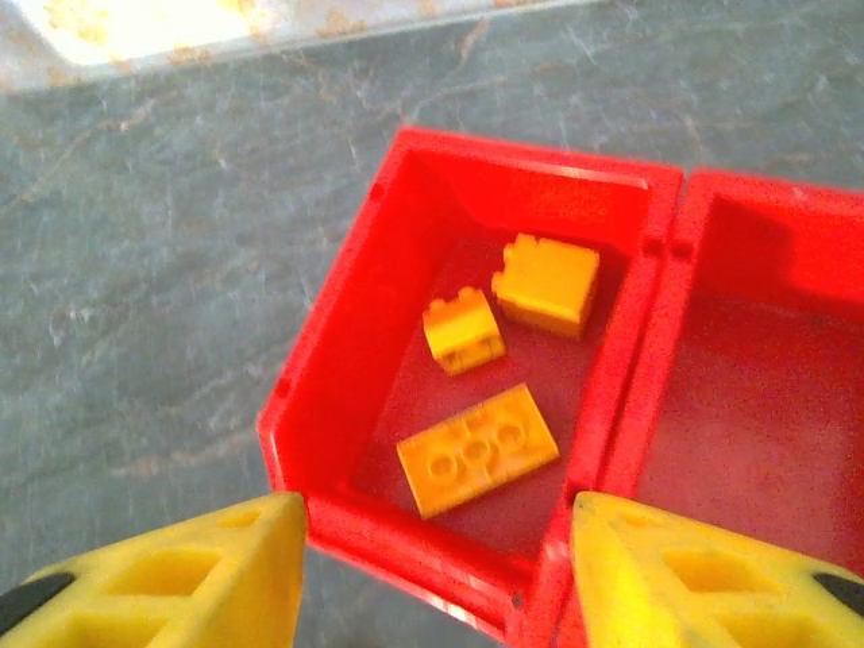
Suppose the bright red three-part plastic tray near (706, 401) moved straight down the image without any sideways drift. Would it end up in the right half of the frame?

yes

Does dragging the bright red three-part plastic tray near (706, 401) leftward take it away from the middle of the image?

no

